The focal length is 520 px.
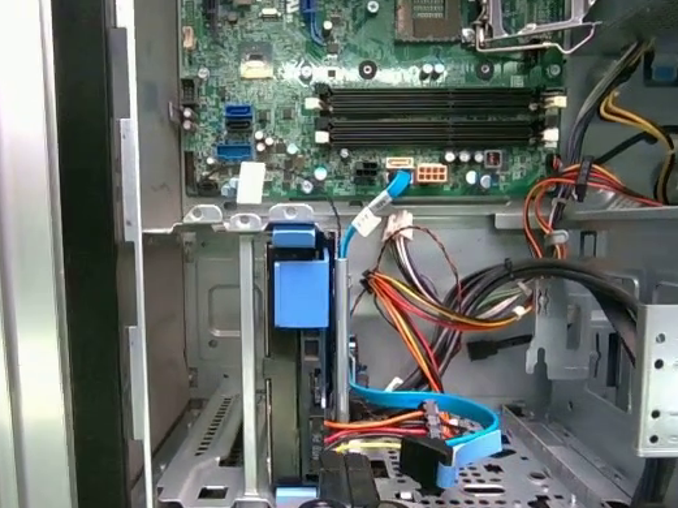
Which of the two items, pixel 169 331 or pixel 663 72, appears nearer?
pixel 169 331

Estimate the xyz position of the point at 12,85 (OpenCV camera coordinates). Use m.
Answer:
(-0.222, -0.115, 0.339)

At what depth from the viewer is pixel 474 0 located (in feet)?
1.088

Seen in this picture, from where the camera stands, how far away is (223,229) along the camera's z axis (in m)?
0.202

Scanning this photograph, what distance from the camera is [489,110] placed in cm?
33.1

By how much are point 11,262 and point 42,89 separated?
0.121 metres

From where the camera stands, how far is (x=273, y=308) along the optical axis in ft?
0.649

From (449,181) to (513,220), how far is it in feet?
0.165

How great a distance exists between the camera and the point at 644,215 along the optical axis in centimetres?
24.7

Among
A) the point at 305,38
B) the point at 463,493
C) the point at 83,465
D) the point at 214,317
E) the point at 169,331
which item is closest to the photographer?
the point at 83,465

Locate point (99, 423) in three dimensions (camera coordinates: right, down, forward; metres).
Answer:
(-0.088, 0.063, 0.182)

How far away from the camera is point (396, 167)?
329mm

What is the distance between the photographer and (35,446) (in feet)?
1.162

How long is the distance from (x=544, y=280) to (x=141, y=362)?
22.4 centimetres

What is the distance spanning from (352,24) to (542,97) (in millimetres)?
126

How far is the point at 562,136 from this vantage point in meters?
0.339

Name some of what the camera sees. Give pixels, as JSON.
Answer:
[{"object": "blue data cable", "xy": [489, 420]}]

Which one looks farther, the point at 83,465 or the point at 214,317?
the point at 214,317
